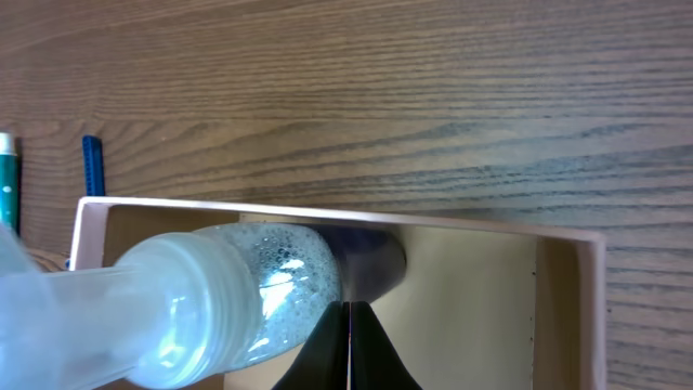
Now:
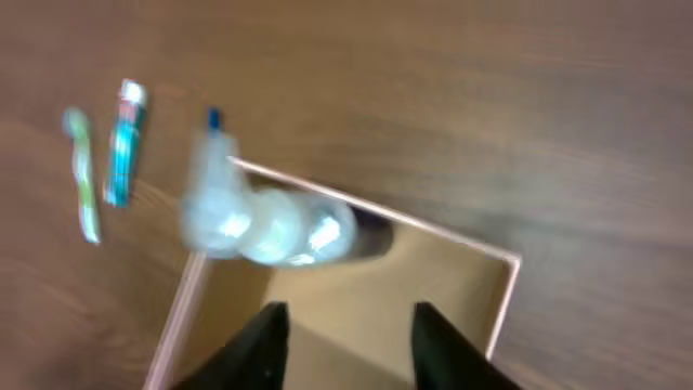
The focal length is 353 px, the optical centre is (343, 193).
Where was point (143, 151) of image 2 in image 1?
[22, 208]
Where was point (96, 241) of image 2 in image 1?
out of view
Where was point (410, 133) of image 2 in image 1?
[314, 97]
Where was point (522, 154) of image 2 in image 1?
[457, 81]
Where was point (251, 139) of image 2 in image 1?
[136, 160]
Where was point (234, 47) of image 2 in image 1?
[99, 57]
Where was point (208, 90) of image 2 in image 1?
[80, 116]
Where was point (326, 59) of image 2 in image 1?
[199, 38]
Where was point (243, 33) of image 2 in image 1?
[105, 37]
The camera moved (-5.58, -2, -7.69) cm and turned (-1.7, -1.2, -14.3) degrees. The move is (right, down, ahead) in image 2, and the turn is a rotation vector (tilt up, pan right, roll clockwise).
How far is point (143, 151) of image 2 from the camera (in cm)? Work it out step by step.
Same point in image 1: (22, 208)
Lens distortion: small
Without the rotation = (22, 208) rotated by (1.7, 1.2, 14.3) degrees = (42, 120)
Shift in x = 42 - 143 = -101 px
Pixels from centre = 42 - 343 = -301 px
Depth = (focal length * move right - pixels from centre * move ahead) / shift = (353 * (-5.58) - (-301) * (-7.69)) / (-101) = (-1969.74 - 2314.69) / (-101) = -4284.43 / (-101) = 42.4 cm
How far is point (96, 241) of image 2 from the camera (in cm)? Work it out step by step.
Same point in image 1: out of view, so can't triangulate
Estimated depth: about 42.3 cm
